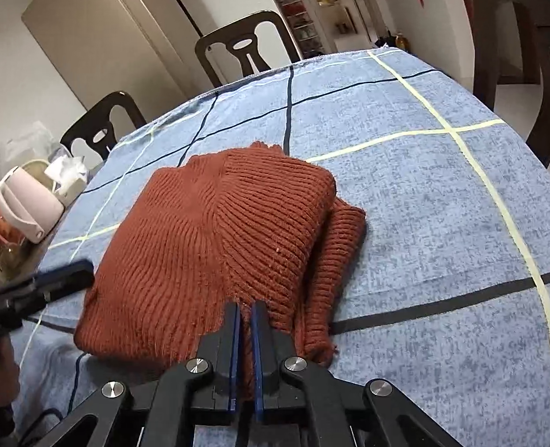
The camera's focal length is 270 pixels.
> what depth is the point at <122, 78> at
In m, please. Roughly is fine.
Estimated at 1.01 metres.
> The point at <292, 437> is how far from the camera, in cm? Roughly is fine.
Around 10 centimetres.
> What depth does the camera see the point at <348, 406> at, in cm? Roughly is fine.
The camera is 6 centimetres from the point at <348, 406>.
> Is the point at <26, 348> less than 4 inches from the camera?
No.
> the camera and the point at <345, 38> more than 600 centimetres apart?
No.
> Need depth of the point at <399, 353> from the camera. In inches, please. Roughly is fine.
Close to 4 inches.
